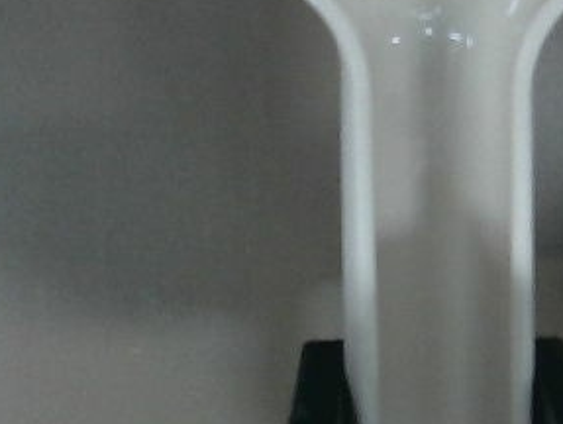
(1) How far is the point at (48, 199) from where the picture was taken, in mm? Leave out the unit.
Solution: 218
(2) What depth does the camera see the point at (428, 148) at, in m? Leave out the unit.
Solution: 0.146
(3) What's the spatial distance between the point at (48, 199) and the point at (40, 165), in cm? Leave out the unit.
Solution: 0.8
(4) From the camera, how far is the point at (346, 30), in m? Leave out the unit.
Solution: 0.141
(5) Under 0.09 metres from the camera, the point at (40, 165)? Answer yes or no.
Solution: No
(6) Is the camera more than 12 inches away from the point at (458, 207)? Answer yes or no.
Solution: No
